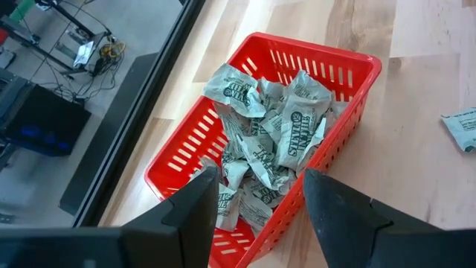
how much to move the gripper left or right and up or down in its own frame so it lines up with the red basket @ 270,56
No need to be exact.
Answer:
Right 2 cm, up 5 cm.
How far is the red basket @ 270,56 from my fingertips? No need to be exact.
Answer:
13 cm.
